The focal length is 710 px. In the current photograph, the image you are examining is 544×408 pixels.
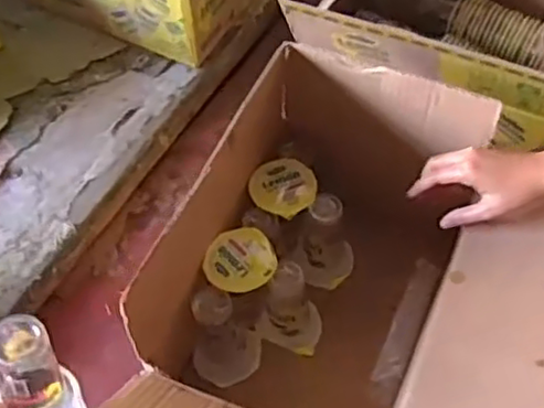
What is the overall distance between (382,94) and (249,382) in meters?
0.335

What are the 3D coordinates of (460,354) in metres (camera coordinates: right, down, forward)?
(0.174, 0.139, 0.660)

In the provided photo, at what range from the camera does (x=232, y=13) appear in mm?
1029

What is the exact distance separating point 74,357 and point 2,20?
532 mm

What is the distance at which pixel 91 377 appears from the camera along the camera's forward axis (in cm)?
78.1

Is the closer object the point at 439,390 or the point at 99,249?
the point at 439,390

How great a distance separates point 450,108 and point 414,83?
4.4 cm

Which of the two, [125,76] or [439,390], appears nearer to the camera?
[439,390]

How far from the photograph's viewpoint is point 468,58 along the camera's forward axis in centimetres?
75.8

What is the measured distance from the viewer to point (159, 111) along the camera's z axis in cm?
95.4

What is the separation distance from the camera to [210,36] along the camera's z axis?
992 millimetres

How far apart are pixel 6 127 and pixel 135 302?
1.511 feet

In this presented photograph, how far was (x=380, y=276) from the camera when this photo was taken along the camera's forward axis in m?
0.878

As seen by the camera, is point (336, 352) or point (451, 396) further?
point (336, 352)

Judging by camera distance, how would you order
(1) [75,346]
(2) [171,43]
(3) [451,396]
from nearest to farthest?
(3) [451,396] < (1) [75,346] < (2) [171,43]

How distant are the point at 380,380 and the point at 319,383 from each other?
0.066 m

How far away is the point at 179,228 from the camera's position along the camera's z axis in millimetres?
635

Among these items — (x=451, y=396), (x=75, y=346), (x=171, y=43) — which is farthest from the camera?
(x=171, y=43)

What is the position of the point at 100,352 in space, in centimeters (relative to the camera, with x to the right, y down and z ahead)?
(-19.7, 17.1, 80.8)

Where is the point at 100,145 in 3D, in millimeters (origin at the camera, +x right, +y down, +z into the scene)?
(-225, -77, 924)

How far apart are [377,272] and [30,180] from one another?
45.4 centimetres

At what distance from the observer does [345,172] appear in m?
0.885

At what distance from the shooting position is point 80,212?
870mm
